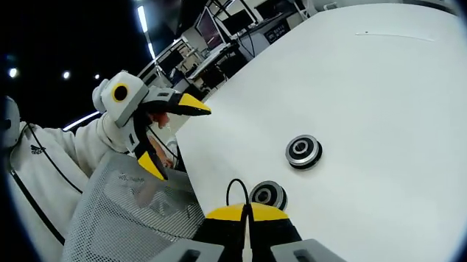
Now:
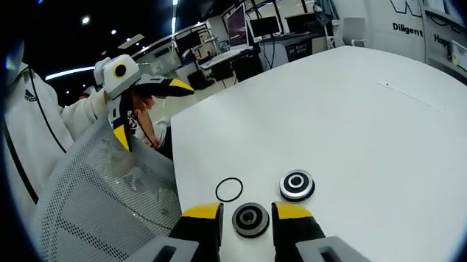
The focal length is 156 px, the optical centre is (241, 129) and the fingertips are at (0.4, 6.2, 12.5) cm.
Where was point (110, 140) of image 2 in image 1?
[126, 174]
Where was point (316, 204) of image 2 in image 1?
[328, 164]
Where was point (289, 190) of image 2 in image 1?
[296, 158]
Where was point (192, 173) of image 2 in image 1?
[207, 175]
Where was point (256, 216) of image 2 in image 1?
[271, 194]
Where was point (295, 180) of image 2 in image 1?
[300, 146]
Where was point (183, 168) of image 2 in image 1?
[197, 175]
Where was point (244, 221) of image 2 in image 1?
[260, 201]
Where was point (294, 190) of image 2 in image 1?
[301, 157]
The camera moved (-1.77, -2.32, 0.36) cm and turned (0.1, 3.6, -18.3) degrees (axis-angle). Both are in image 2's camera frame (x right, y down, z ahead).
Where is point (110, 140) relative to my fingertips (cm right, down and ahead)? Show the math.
Same point in image 1: (126, 174)
Lens distortion: too large to triangulate
Estimated depth: about 21.0 cm
Right of the camera: about -24.0 cm
Down from the camera: about 1.9 cm
From the fingertips = (right, down, depth) - fingertips = (-24.0, 1.9, 21.0) - (0.4, 6.2, 12.5) = (-24.4, -4.3, 8.5) cm
Would the fingertips close on that exact spot? no
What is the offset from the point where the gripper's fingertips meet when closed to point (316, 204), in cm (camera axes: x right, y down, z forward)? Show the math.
Same point in image 1: (328, 164)
Lens distortion: too large to triangulate
Estimated depth: about 15.8 cm
Right of the camera: about 9.1 cm
Down from the camera: about 9.0 cm
From the fingertips = (right, down, depth) - fingertips = (9.1, 9.0, 15.8) - (0.4, 6.2, 12.5) = (8.7, 2.8, 3.3) cm
Would the fingertips close on that exact spot? no
